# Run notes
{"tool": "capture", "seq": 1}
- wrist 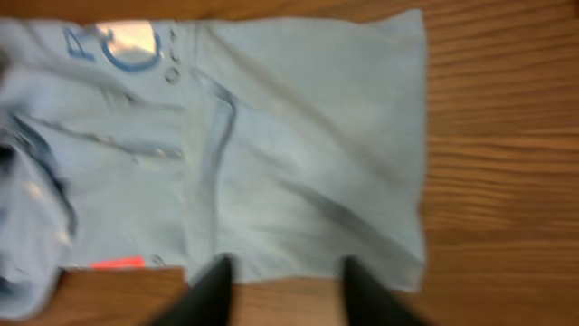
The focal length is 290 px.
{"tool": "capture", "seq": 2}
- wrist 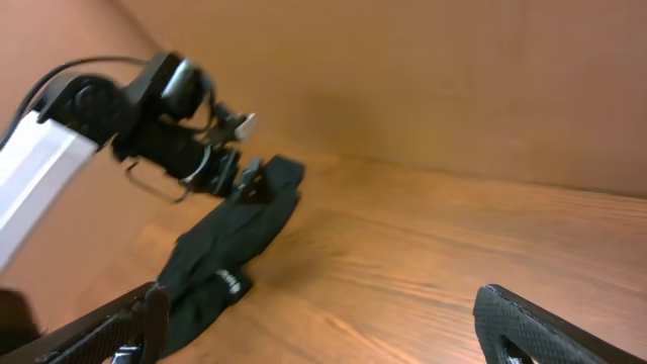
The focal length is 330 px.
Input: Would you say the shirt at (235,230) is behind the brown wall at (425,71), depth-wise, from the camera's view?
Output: yes
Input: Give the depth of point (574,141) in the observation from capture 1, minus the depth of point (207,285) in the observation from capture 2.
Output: -19.6 inches
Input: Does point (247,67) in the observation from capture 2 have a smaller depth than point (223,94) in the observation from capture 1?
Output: no
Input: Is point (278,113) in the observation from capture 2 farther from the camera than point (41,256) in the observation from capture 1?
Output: yes
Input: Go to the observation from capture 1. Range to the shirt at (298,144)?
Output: about 9.7 inches
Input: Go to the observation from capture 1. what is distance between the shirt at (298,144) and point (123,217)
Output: about 7.3 inches
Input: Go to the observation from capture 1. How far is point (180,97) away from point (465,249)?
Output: about 10.6 inches
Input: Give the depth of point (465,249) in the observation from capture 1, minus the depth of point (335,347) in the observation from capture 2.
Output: -12.7 inches
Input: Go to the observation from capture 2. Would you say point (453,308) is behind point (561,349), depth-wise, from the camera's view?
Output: yes
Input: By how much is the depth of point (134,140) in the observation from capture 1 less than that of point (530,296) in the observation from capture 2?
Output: 8.1 inches
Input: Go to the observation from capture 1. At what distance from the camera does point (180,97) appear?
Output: about 10.6 inches
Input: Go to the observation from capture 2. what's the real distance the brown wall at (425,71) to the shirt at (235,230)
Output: about 22.0 inches
